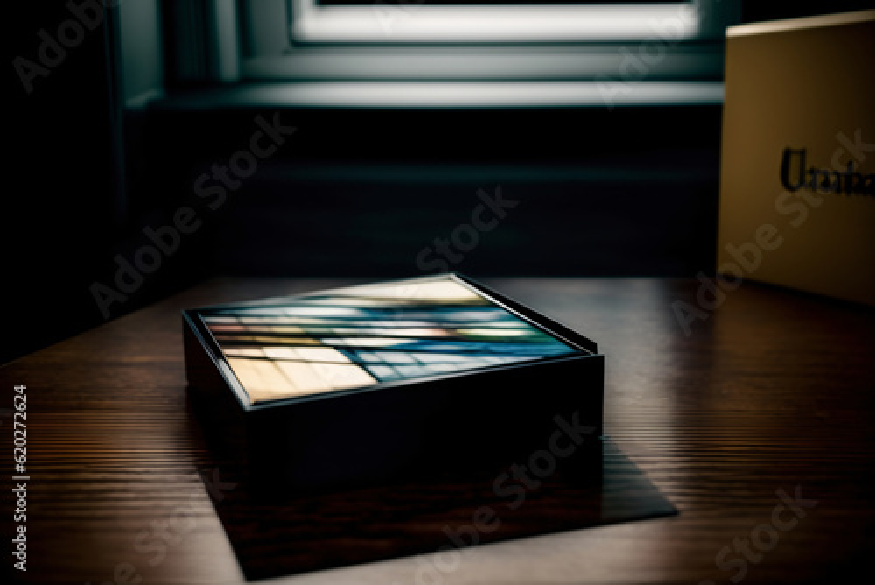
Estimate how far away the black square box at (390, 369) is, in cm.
39.9
